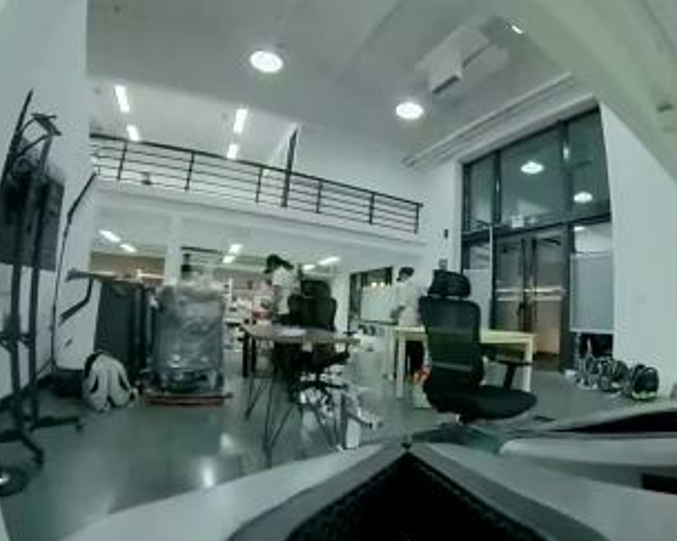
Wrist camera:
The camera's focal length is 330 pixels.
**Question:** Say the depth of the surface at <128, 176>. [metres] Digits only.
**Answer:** 5.7

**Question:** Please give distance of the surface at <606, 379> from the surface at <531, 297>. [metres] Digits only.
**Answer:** 2.2

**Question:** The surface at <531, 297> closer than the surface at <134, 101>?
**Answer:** Yes

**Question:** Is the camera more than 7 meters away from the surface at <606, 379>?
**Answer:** No

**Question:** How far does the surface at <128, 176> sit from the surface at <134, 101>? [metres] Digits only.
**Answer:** 2.2

